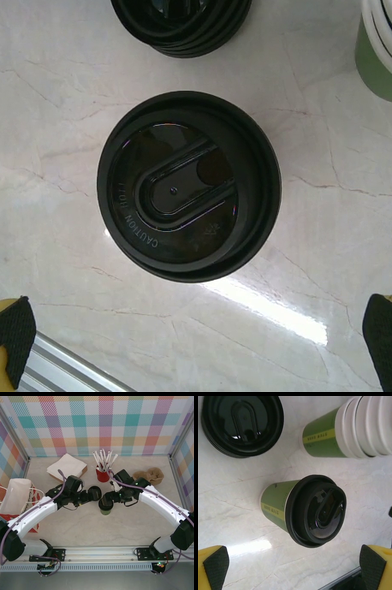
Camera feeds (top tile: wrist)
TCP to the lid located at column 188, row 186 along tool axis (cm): 6.3
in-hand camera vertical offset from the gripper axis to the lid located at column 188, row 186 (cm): 0.9 up
